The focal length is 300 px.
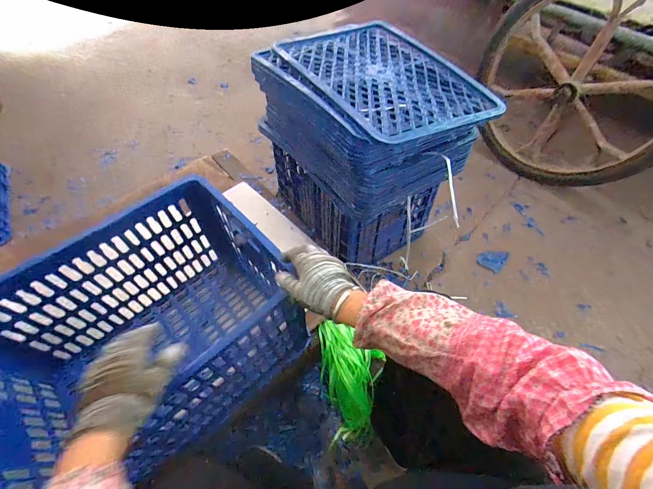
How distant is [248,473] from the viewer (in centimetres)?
64.5

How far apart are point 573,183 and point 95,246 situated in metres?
1.52

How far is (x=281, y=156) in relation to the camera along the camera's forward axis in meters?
1.03

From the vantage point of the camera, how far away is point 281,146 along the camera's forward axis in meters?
0.95

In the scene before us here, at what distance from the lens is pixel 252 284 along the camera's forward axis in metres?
0.80

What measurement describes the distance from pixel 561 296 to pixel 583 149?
0.58 metres

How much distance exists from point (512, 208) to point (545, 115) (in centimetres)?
45.0

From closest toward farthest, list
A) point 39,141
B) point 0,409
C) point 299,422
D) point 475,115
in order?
point 0,409, point 475,115, point 299,422, point 39,141

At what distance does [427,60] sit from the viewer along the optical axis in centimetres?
80.6

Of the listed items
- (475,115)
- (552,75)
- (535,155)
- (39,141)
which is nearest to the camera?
(475,115)

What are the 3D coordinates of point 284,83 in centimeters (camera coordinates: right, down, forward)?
(-9.9, -38.0, 71.5)

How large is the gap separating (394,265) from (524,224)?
1.707 ft

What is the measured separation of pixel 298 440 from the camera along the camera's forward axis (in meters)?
0.71

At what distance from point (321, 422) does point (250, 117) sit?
56.24 inches

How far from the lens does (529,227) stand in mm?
1081

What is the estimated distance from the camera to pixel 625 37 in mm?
1300

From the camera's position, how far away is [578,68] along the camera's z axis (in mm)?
1084

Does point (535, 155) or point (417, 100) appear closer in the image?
point (417, 100)

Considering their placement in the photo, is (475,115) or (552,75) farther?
(552,75)

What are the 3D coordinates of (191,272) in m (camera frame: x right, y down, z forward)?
(-0.360, 0.076, 0.811)

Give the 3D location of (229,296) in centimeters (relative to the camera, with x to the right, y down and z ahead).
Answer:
(-25.4, 13.6, 79.1)

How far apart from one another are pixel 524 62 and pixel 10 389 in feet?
5.97

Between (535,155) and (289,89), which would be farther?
(535,155)
